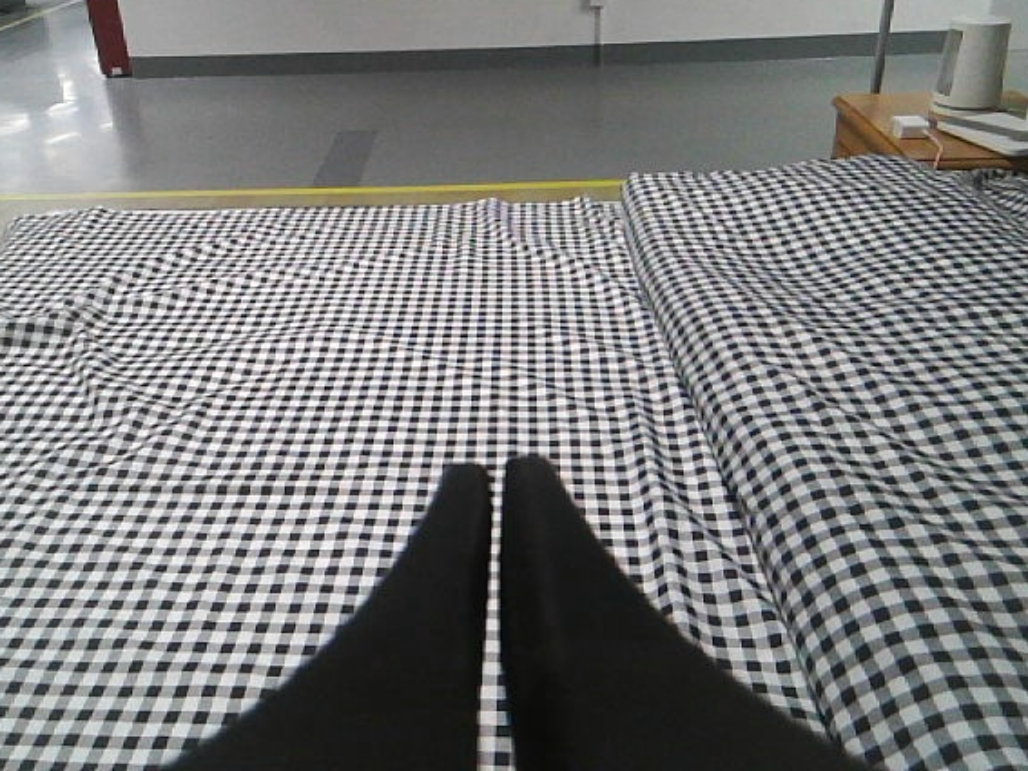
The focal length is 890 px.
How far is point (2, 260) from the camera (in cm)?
137.5
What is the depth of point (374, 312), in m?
1.15
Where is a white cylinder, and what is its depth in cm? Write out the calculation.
Position in the image: (970, 82)
Edges: (964, 108), (978, 17)
Size in pixels = √((978 - 964)² + (108 - 17)²) = 92 px
True size ≈ 17.8 cm
Distance = focal length · true size / size in pixels = 890 · 17.8 / 92 = 172.2 cm
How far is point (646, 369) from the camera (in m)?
1.01
